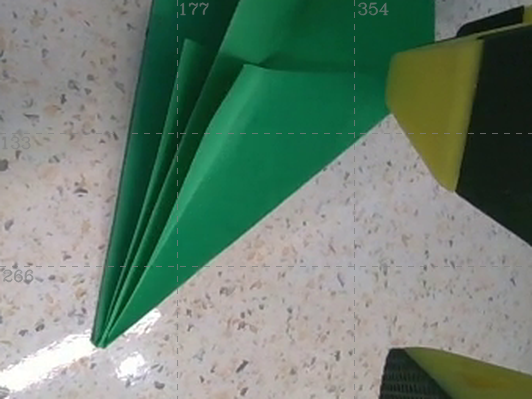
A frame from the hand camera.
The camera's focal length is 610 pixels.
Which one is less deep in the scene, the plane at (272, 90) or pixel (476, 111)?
pixel (476, 111)
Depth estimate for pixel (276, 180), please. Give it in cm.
20.1
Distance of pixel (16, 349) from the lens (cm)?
16.3
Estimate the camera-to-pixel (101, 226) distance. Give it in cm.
17.7
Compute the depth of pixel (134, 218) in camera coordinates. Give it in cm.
18.1
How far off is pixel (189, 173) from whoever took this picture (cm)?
18.2
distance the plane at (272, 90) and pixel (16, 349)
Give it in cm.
10.9
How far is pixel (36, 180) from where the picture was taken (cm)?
16.2
